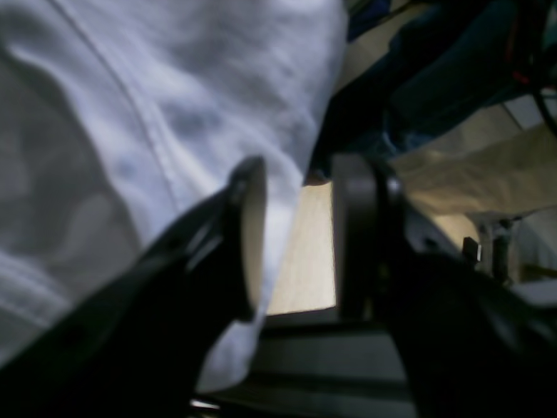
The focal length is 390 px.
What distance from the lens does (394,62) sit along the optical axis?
0.890m

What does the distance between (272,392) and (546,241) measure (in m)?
2.475

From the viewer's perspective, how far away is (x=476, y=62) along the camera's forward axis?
74.6 centimetres

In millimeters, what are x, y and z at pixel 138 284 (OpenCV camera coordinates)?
(-24, 13, 69)

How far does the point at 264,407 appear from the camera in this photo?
8.47 inches

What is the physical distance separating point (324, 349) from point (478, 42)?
749 mm

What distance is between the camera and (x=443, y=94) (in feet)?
2.712

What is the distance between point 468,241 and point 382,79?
1066 mm

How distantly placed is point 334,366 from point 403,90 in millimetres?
820

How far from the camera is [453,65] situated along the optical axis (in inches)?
30.68

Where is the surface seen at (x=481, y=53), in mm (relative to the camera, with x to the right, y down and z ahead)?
(397, -304, 731)

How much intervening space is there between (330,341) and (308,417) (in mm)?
39

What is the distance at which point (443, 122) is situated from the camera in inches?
34.93

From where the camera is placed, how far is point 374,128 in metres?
0.991

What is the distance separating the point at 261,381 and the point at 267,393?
0.44 inches

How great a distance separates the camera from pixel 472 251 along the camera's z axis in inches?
65.51

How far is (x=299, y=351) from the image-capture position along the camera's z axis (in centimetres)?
22.1

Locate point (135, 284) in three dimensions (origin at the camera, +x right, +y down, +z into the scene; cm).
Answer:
(-2.5, 1.3, 7.0)
